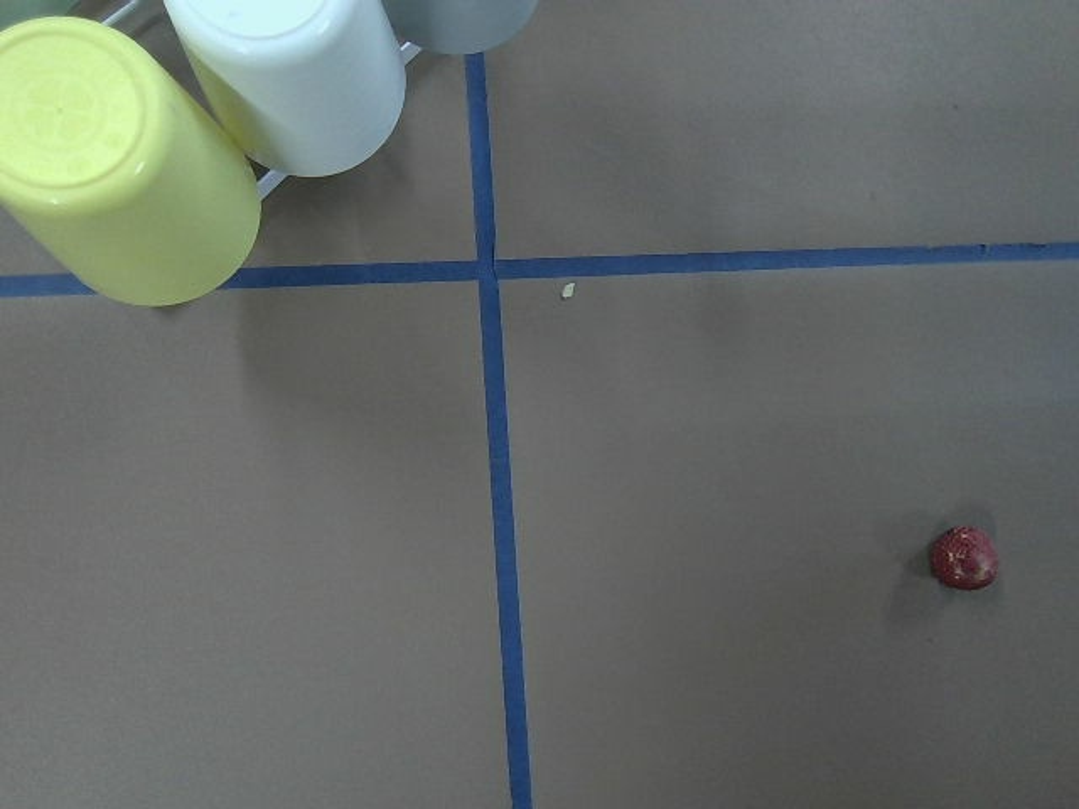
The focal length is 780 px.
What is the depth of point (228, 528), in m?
0.361
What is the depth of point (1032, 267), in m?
0.421
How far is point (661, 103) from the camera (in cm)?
40.2
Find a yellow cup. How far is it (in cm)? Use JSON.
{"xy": [122, 176], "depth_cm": 21.6}
